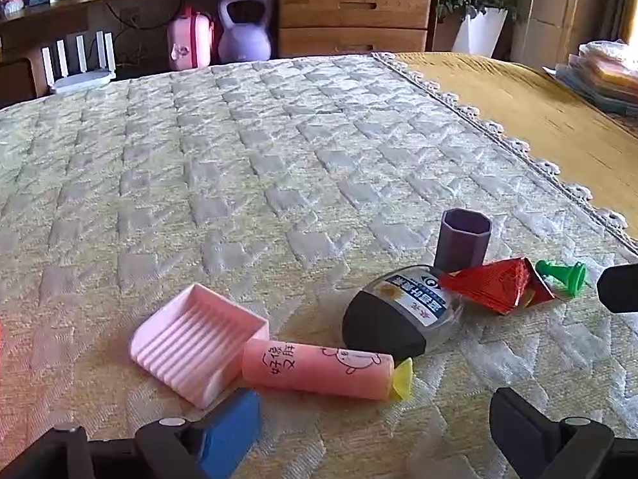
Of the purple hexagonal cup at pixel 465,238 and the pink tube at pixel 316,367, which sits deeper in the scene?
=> the purple hexagonal cup
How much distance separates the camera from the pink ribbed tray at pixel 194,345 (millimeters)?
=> 180 mm
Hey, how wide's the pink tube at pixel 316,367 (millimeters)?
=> 16 mm
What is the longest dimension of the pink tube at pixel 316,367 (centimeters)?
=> 5.3 cm
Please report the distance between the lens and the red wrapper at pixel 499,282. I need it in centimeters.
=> 19.2 cm
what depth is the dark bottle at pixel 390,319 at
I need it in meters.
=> 0.183 m
